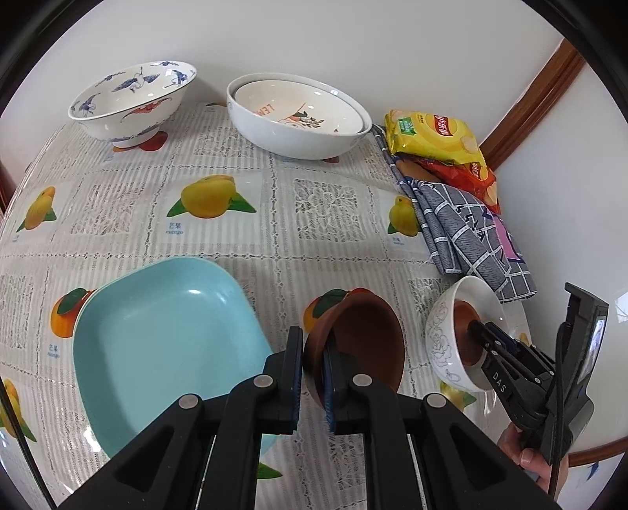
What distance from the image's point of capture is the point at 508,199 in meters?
0.454

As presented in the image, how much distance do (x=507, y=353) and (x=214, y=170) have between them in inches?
13.97

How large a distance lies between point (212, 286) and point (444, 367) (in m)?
0.206

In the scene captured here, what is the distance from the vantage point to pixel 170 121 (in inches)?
10.31

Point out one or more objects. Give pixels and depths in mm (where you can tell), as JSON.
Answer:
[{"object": "large white bowl", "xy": [298, 130], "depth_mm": 210}, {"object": "blue-and-white patterned bowl", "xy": [133, 102]}, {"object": "light blue square plate", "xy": [165, 345], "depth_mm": 148}, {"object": "brown bowl", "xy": [364, 337], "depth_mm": 138}]

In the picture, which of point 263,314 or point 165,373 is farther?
point 263,314

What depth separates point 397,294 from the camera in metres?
0.247

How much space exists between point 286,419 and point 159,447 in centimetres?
4.2

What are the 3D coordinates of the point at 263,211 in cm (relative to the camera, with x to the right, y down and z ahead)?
(-4.7, -6.3, 23.7)

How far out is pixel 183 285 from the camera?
0.160 metres

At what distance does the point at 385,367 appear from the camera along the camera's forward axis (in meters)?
0.131

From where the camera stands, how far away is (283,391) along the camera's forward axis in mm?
75

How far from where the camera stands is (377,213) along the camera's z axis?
29.1cm

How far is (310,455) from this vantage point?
15.4cm

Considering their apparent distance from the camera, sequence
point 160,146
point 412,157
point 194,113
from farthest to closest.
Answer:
point 412,157 > point 194,113 > point 160,146

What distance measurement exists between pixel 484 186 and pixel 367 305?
1.371ft

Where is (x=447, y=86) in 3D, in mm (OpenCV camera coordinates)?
(285, -385, 324)

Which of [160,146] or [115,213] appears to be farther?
[160,146]
